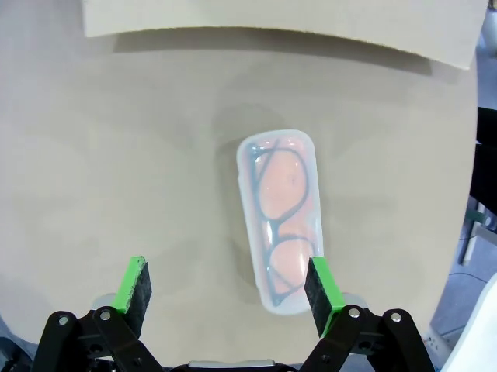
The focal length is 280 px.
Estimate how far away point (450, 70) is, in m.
0.226
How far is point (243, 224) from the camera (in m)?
0.246
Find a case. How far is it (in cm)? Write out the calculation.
Position in the image: (279, 219)
Edge pixels: (246, 226), (321, 218)
Size in the image = sqrt((321 - 246)^2 + (226 - 218)^2) = 75 px
True size ≈ 6.9 cm
Distance = focal length * true size / size in the image = 280 * 6.9 / 75 = 25.8 cm
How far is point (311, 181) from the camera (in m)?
0.242
